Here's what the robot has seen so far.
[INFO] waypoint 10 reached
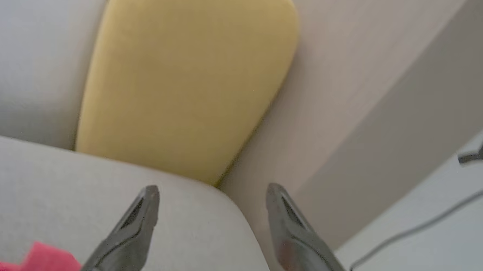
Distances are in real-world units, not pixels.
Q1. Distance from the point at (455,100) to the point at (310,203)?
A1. Approx. 27.5 cm

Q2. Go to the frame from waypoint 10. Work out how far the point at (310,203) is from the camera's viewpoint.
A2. Approx. 50.9 cm

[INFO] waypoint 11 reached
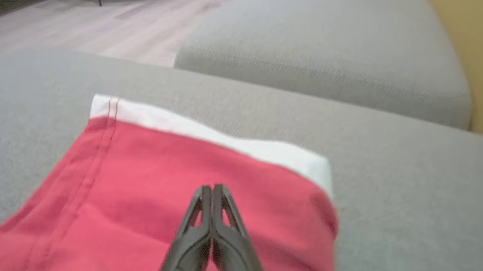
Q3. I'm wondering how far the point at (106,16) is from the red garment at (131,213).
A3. Approx. 194.6 cm

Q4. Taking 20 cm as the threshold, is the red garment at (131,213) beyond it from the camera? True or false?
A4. False

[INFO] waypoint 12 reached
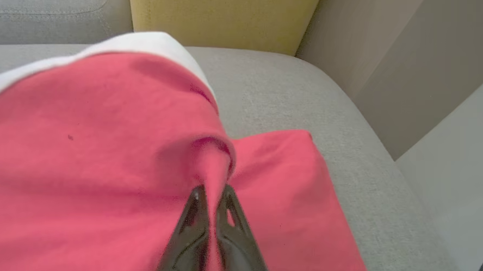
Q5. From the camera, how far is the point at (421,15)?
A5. Approx. 39.1 cm

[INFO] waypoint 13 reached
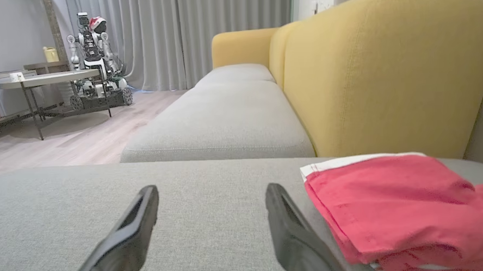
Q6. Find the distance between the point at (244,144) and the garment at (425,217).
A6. Approx. 50.9 cm

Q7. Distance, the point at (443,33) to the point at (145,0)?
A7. Approx. 393.9 cm

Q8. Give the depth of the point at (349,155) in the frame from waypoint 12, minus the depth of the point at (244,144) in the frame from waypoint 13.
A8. -39.4 cm

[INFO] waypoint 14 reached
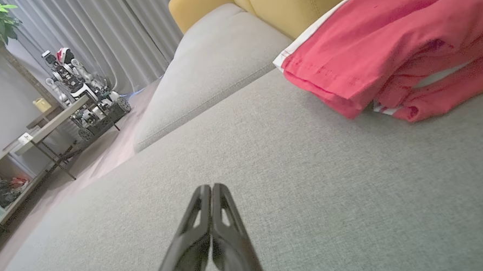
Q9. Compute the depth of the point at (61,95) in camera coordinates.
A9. Approx. 275.1 cm

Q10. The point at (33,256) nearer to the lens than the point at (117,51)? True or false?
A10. True

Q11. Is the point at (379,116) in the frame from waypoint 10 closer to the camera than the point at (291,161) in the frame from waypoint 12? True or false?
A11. False

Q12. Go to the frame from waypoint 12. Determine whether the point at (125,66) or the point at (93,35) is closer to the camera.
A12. The point at (125,66)

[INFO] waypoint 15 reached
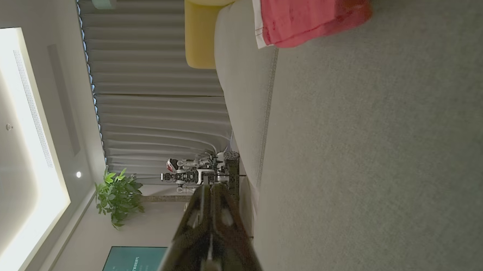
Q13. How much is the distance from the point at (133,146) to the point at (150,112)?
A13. Approx. 67.6 cm

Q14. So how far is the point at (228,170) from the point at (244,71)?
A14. Approx. 248.1 cm

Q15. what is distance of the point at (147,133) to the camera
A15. Approx. 422.7 cm

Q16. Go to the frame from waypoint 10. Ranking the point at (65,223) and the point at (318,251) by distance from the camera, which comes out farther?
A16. The point at (65,223)

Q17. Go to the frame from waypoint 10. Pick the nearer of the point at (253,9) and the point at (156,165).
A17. The point at (253,9)

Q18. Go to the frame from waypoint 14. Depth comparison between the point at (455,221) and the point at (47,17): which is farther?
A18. The point at (47,17)

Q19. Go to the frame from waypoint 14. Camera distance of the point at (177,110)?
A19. Approx. 76.1 cm

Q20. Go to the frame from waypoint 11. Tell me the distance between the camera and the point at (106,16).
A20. Approx. 168.9 cm

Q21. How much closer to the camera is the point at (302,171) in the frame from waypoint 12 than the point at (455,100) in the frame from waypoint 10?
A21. 17.5 cm

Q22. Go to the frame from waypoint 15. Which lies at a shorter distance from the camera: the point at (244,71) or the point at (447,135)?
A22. The point at (447,135)

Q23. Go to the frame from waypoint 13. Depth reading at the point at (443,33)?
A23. Approx. 57.8 cm

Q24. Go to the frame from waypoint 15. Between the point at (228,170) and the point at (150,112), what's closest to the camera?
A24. The point at (228,170)

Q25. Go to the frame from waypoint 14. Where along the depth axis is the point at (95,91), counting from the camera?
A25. Approx. 289.5 cm

